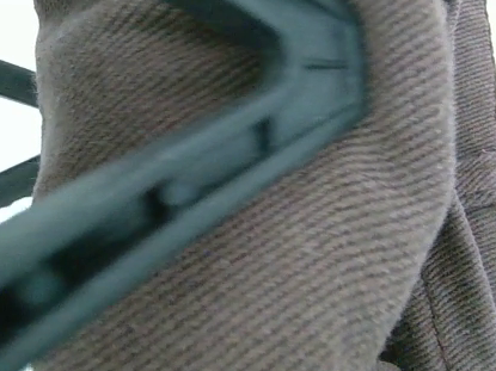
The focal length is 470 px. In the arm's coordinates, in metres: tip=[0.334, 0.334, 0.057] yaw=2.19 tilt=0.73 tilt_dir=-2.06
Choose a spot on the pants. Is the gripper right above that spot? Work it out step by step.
Pants: at (195, 320)
Going straight down, the gripper lands at: (198, 325)
Offset right in the picture: about 0.015 m
Offset up in the picture: about 0.008 m
Picture right, in the arm's axes = (cos(yaw), sin(yaw)) = (cos(2.19), sin(2.19)) = (-0.580, 0.814)
Picture up, in the arm's axes = (-sin(yaw), cos(yaw)) = (-0.814, -0.580)
Move = offset right * picture right + offset up * picture up = 0.015 * (-0.580, 0.814) + 0.008 * (-0.814, -0.580) = (-0.015, 0.008) m
New position = tip + move = (0.334, 0.334) + (-0.015, 0.008) = (0.319, 0.342) m
Distance to move = sqrt((-0.015)^2 + 0.008^2) = 0.017 m
Lined up (within 0.02 m)? 0.017 < 0.02, so yes
